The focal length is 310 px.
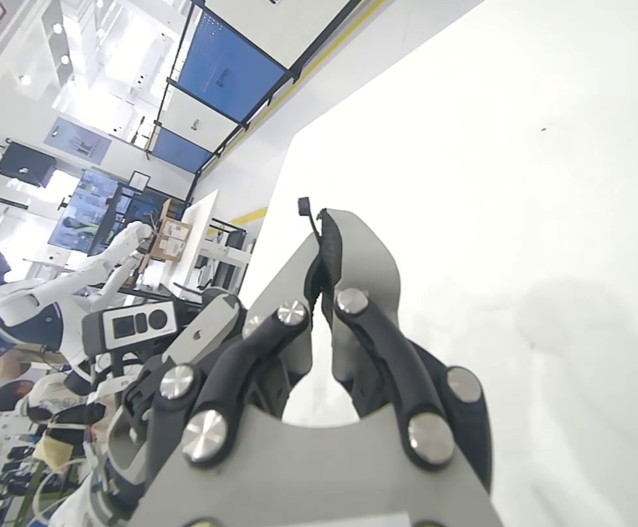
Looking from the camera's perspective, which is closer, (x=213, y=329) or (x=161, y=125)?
(x=213, y=329)

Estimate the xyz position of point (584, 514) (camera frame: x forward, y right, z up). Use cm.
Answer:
(16.7, 14.5, -13.5)

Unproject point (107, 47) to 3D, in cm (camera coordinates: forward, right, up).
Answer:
(431.5, -328.1, 339.0)

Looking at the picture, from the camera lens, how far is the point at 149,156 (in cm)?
489.4

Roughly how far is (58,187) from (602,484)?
605.8 centimetres

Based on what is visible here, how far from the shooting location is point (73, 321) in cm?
143.6

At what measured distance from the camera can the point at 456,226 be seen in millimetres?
278

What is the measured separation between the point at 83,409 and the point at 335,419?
9.394ft

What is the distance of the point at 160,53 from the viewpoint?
443.1 centimetres

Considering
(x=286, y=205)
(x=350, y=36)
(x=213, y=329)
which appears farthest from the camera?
(x=350, y=36)

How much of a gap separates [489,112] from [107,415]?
3.09 meters

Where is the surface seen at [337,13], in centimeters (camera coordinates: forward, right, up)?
(212.0, 16.3, 198.3)

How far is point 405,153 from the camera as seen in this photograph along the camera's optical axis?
0.36 m

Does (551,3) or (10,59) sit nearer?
(551,3)

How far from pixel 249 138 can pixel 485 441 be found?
3.78 metres

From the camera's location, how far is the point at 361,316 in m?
0.09

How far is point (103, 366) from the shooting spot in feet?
0.85

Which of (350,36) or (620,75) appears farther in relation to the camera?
(350,36)

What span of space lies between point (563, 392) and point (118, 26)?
6495 mm

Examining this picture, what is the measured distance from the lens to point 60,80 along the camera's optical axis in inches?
171.25

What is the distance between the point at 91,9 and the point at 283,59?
3.78 metres

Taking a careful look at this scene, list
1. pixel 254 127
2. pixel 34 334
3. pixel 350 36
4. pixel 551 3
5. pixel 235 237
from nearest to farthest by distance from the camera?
pixel 551 3, pixel 34 334, pixel 350 36, pixel 235 237, pixel 254 127

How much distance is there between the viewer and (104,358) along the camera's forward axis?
0.839 ft
